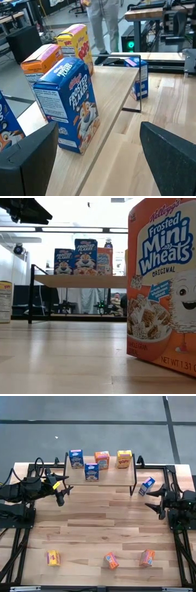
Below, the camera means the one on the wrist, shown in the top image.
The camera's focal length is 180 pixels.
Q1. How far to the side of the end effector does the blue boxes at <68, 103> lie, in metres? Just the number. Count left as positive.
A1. +0.031

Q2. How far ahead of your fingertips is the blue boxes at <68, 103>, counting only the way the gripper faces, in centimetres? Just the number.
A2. 10.4

